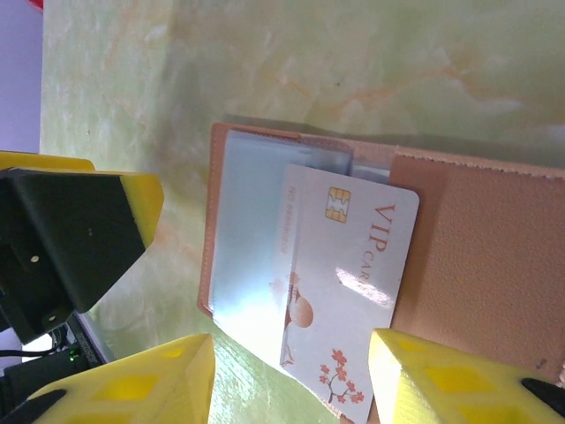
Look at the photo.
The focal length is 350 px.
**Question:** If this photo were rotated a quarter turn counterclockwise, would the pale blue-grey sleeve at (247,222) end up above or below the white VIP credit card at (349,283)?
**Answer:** below

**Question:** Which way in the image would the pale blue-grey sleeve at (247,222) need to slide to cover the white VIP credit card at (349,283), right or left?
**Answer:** right

